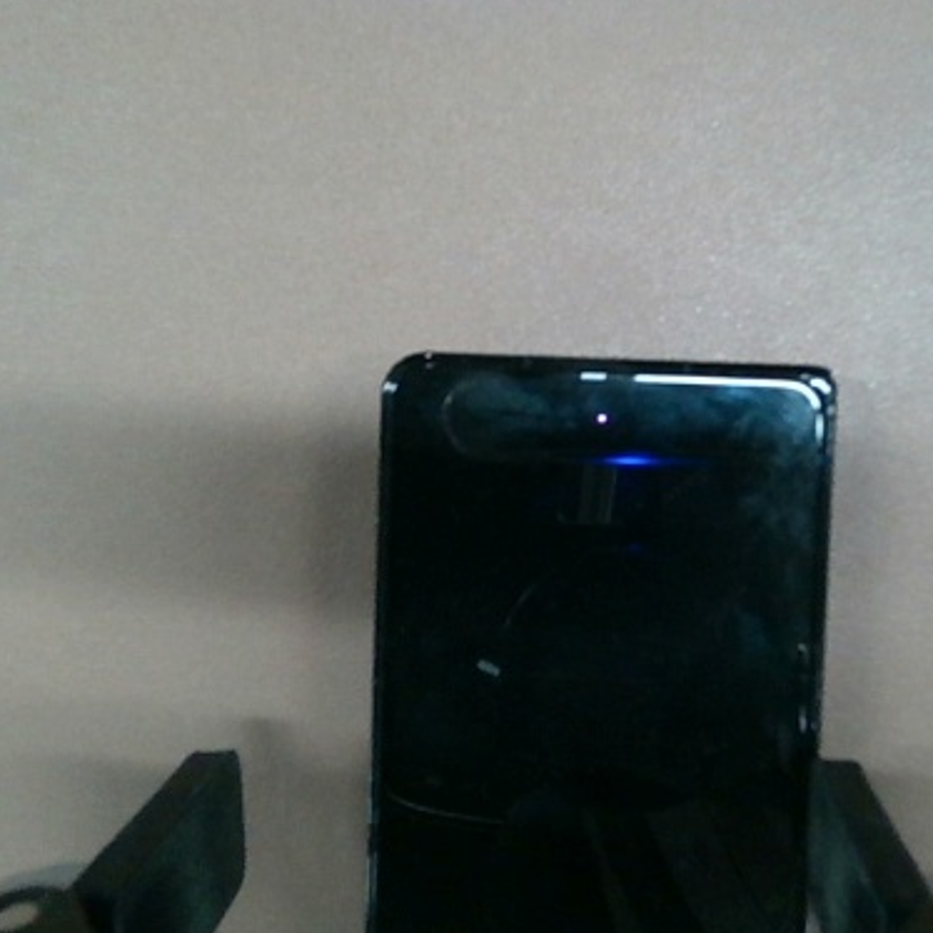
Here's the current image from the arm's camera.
Say how far the tool tip is from the long black phone. Give it in meters. Round it. Leave out the unit.
Answer: 0.03
